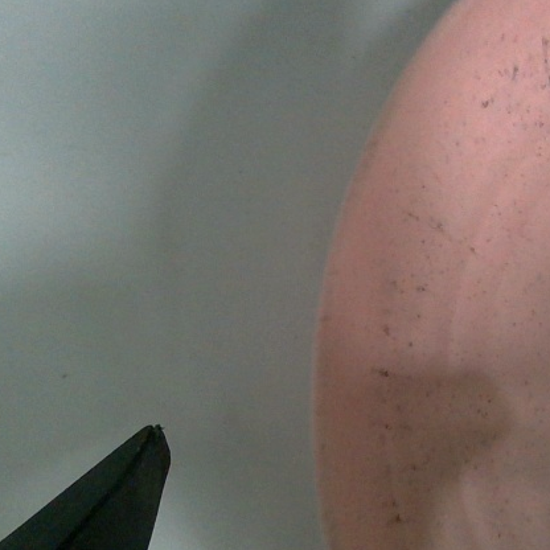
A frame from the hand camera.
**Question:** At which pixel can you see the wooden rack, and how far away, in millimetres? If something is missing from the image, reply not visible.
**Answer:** not visible

